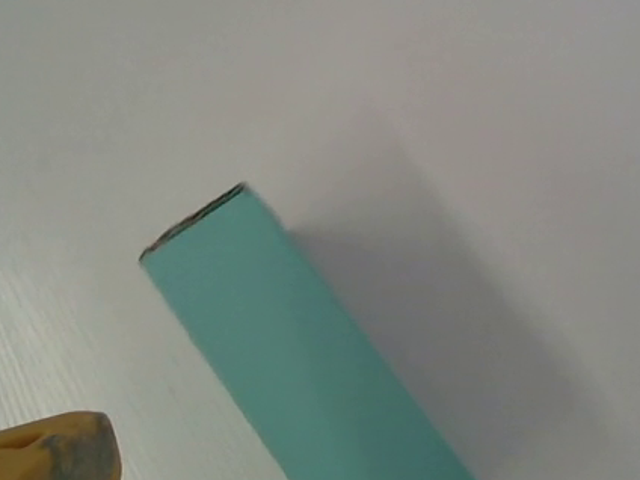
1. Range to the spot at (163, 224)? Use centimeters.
30.0
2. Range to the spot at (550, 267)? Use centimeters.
28.4
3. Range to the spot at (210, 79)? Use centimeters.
31.2
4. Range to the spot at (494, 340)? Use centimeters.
28.0
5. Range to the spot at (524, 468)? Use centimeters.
26.8
